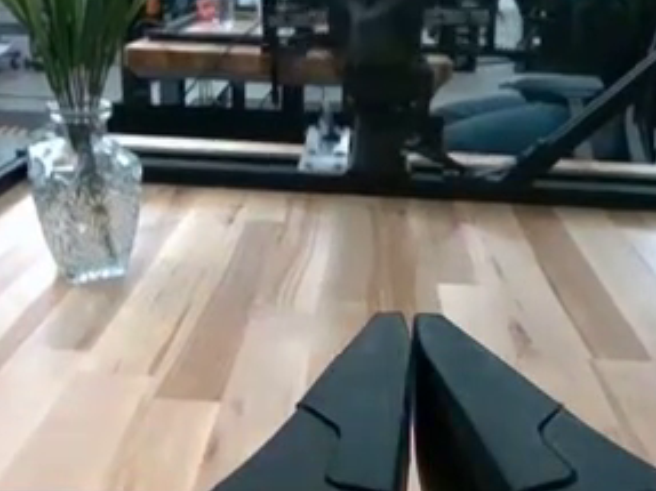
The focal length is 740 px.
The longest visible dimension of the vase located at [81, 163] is 5.1 in.
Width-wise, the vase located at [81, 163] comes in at 2.9 in.
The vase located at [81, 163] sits 20.3 in from the camera.
